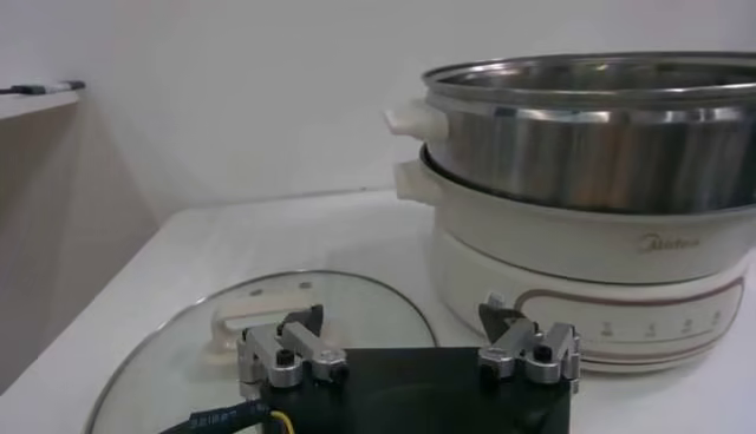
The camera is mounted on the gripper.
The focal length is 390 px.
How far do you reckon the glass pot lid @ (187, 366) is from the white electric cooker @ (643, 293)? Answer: The glass pot lid @ (187, 366) and the white electric cooker @ (643, 293) sit about 372 mm from each other.
